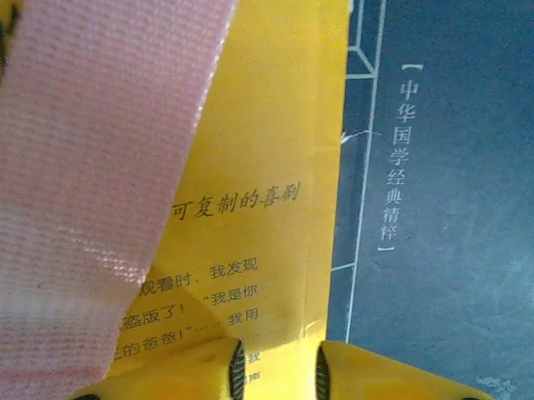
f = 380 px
Looking through the wrist camera, the vertical separation between the gripper's forward line and the blue cover @ column 476, row 178 is 37 millimetres up.
The straight-line distance between the gripper tips and the pink strap @ column 92, row 178 is 60 millimetres.
The off-center distance of the blue cover @ column 476, row 178 from the gripper centerline is 53 millimetres to the right.
From the viewpoint of this photo, the blue cover @ column 476, row 178 is 103 millimetres away.
